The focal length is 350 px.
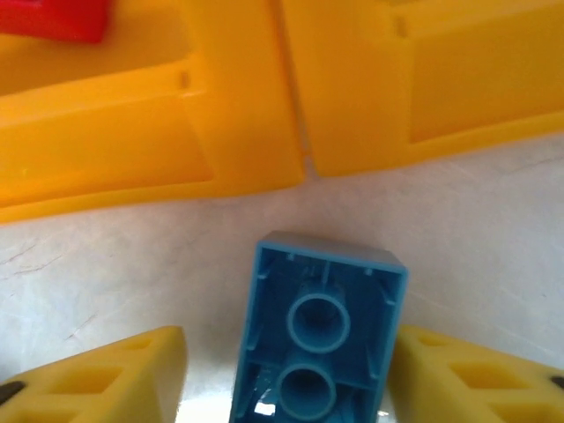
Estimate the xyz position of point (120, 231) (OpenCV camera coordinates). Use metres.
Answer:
(-0.047, 0.006, 0.103)

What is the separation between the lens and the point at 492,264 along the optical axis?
0.290 feet

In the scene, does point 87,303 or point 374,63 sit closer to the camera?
point 374,63

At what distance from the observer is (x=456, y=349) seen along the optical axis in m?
0.074

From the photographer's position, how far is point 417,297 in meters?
0.092

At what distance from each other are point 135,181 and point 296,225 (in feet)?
0.146

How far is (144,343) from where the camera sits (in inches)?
3.17

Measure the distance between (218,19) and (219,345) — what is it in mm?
87

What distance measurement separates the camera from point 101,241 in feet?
0.342

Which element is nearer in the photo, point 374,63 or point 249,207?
point 374,63

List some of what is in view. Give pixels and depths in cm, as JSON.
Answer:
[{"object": "blue brick", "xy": [319, 291], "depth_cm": 7.4}]

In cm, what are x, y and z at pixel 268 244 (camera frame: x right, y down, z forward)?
(-0.2, 0.7, 7.3)

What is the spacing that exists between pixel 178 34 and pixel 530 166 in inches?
3.84

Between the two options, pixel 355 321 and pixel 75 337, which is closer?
pixel 355 321

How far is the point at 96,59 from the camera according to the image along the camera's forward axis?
9.9 centimetres

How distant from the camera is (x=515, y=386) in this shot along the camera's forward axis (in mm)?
63

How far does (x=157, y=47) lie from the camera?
0.095m

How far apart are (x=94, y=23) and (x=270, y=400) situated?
0.105 m
